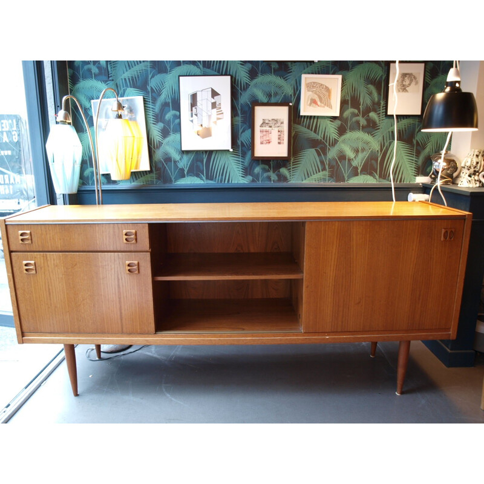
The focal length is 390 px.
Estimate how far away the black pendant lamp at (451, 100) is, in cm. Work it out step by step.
Endpoints: (455, 61), (455, 132)
True span ≈ 31.9 cm
Span in pixels = 132 − 61 = 71 px
Distance = focal length × true span ÷ span in pixels = 390 × 31.9 ÷ 71 = 175.2 cm
